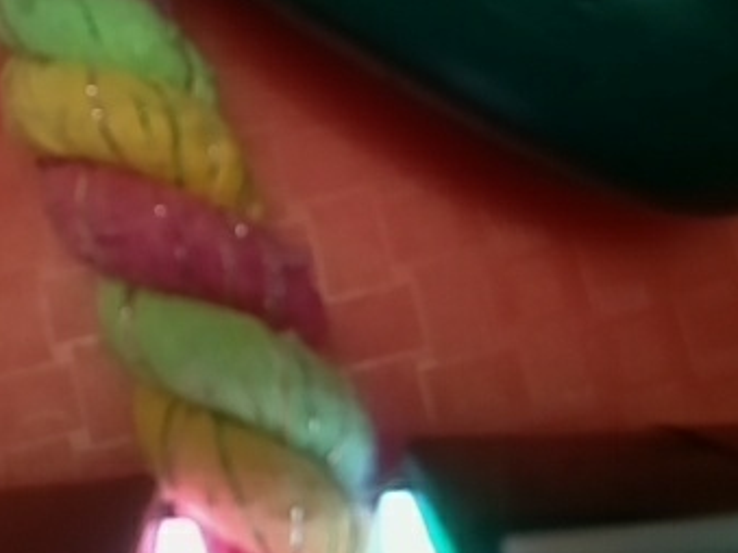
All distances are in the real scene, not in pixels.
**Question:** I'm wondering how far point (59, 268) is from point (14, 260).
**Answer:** 5 mm.

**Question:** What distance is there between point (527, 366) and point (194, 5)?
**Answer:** 48 mm.

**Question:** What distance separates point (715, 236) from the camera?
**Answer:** 75 mm.

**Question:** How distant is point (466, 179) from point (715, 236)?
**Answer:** 26 mm.

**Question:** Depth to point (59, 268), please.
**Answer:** 65 mm.

